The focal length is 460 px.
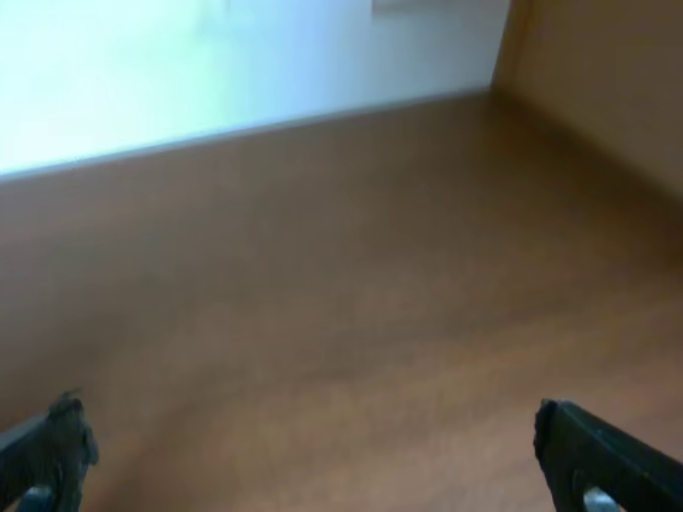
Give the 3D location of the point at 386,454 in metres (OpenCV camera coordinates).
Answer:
(0.030, 0.135, 0.315)

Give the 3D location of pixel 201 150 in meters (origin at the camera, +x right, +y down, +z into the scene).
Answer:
(-0.189, -0.143, 0.613)

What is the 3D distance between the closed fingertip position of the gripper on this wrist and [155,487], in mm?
258

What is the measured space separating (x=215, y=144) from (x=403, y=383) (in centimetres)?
42.7

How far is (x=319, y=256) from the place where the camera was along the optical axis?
18.07 inches

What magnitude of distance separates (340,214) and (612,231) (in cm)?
28.5

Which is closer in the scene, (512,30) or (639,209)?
(639,209)

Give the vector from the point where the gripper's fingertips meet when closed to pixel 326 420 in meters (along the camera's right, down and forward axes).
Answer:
(-0.006, 0.084, 0.237)

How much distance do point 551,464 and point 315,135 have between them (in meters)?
0.591

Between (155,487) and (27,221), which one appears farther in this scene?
(27,221)

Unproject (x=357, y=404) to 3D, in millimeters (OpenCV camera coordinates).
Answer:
(12, 109, 341)

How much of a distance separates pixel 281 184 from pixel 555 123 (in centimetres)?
40.9

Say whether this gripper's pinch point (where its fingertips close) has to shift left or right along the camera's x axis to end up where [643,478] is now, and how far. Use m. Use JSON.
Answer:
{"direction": "right", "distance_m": 0.049}

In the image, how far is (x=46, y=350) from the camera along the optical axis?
37.0 centimetres

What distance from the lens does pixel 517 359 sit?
1.227ft

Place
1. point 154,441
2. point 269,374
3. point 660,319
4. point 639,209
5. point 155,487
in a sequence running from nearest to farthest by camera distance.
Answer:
point 155,487, point 154,441, point 269,374, point 660,319, point 639,209

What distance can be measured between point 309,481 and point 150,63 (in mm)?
508

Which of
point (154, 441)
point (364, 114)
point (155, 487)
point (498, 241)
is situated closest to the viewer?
point (155, 487)

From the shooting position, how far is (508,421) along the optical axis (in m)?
0.334

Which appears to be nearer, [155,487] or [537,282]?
[155,487]

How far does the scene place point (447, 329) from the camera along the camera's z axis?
1.295ft

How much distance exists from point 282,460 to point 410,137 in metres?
0.465

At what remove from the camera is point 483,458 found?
1.030 feet

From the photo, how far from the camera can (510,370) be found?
14.41 inches

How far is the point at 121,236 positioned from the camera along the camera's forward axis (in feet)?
1.568

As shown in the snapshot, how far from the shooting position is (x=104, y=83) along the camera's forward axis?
0.547 metres

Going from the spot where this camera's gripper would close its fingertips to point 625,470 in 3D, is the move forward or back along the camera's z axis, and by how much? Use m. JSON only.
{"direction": "back", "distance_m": 0.022}
